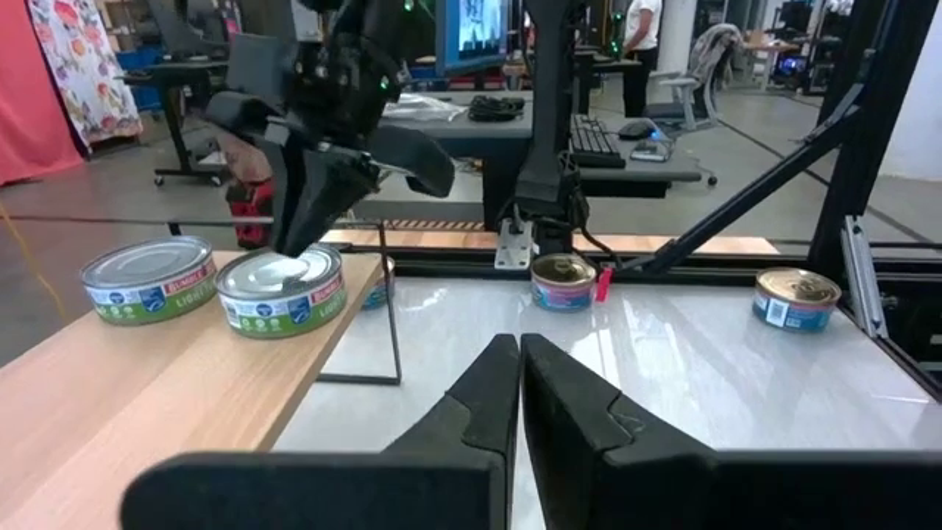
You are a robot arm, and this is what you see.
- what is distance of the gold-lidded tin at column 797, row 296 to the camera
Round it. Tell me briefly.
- Depth: 22 inches.
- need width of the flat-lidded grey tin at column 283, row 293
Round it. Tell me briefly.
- Approximately 3 inches.
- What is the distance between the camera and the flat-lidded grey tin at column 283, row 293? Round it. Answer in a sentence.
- Its depth is about 12 inches.
